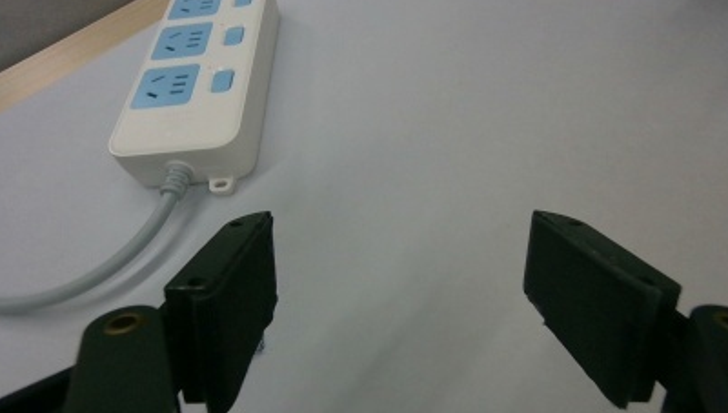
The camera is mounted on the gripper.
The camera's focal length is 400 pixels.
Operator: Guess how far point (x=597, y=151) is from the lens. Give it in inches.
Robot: 8.3 in.
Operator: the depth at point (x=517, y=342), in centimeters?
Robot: 16.2 cm.
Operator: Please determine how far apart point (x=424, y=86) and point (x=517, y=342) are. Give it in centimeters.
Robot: 16.5 cm.
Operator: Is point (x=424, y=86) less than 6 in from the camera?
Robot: No.
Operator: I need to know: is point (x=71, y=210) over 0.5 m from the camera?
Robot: No.
